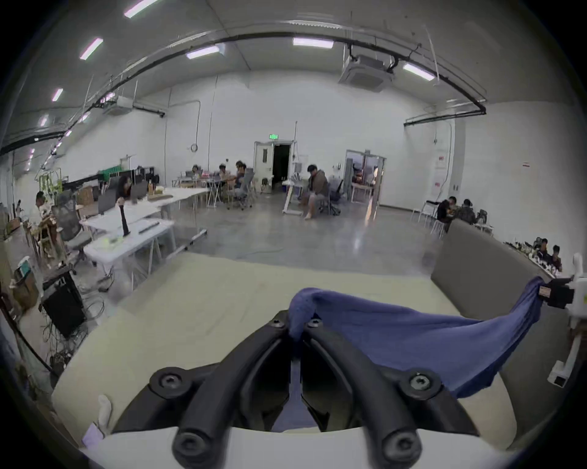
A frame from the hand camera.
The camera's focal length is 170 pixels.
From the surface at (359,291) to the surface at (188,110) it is 28 ft.
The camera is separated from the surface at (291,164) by 20 ft.
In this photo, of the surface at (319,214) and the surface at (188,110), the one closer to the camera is the surface at (319,214).
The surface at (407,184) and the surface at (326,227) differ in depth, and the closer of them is the surface at (326,227).
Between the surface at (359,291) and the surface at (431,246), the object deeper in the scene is the surface at (431,246).
